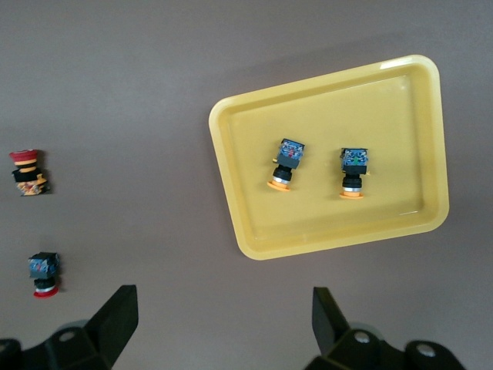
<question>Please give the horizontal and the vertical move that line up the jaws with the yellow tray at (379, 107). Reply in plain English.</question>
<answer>You point straight at the yellow tray at (379, 107) after moving 0.213 meters right and 0.145 meters up.</answer>
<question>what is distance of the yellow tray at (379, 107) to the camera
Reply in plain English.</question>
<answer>The camera sees the yellow tray at (379, 107) at a depth of 0.452 meters.</answer>
